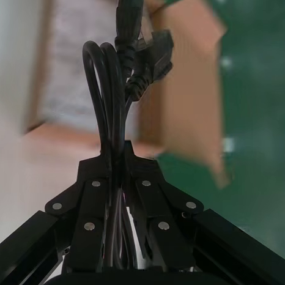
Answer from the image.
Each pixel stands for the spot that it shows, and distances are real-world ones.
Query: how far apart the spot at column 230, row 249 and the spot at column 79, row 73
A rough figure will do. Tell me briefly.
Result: About 263 mm.
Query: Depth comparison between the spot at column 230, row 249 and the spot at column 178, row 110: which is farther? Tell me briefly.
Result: Looks like the spot at column 178, row 110.
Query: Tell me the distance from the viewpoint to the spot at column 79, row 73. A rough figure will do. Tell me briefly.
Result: 303 mm from the camera.
